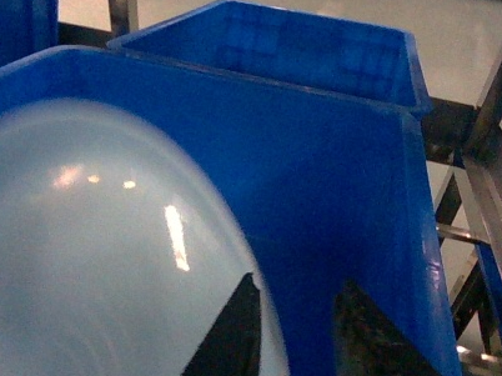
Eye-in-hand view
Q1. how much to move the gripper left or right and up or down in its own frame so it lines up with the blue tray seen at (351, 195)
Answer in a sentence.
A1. Move 79 millimetres right and 175 millimetres down.

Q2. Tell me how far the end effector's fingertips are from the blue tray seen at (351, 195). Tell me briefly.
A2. 366 millimetres away.

